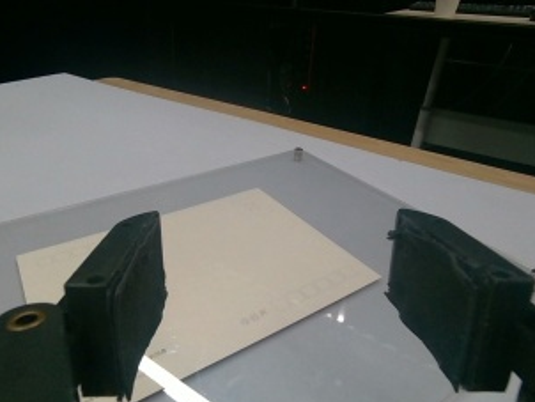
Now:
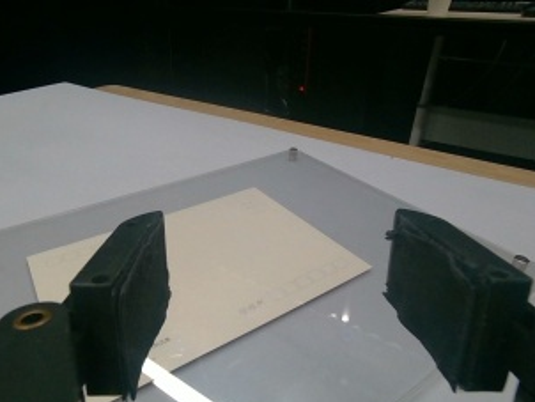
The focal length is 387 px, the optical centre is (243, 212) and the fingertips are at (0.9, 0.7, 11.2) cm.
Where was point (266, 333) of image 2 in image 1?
[271, 345]
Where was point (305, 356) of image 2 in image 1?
[314, 371]
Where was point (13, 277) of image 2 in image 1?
[1, 276]
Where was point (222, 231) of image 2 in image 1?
[223, 233]
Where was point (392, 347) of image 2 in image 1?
[407, 360]
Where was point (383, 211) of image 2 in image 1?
[390, 216]
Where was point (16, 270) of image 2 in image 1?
[5, 268]
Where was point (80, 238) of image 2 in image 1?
[72, 237]
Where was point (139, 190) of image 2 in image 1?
[135, 188]
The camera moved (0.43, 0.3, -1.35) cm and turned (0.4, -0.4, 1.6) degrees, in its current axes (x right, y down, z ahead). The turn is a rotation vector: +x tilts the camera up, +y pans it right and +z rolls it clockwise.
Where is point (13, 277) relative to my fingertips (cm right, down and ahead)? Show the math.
Match in image 1: (1, 276)
Lens distortion: small
Corrected for the turn = (1, 276) rotated by (-0.4, 0.4, -1.6) degrees = (6, 285)
Parallax in y = 285 - 277 = 8 px, too small to triangulate
Depth ≈ 23.9 cm
Right of the camera ≈ -14.4 cm
Down from the camera ≈ 4.1 cm
Offset = (right, down, depth) - fingertips = (-14.4, 4.1, 23.9) - (0.9, 0.7, 11.2) = (-15.3, 3.4, 12.7) cm
Would the fingertips close on that exact spot? no
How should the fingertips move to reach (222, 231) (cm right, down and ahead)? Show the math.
Match in image 1: (223, 233)
Lens distortion: small
Corrected for the turn = (223, 233) rotated by (-0.4, 0.4, -1.6) degrees = (226, 236)
Parallax in y = 236 - 231 = 5 px, too small to triangulate
Depth ≈ 28.5 cm
Right of the camera = (x - centre x) · depth / focal length = (222 - 243) · 28.5 / 387 = -1.5 cm
Down from the camera = (y - centre y) · depth / focal length = (231 - 212) · 28.5 / 387 = 1.4 cm
Offset = (right, down, depth) - fingertips = (-1.5, 1.4, 28.5) - (0.9, 0.7, 11.2) = (-2.4, 0.7, 17.3) cm
Would the fingertips close on that exact spot? no
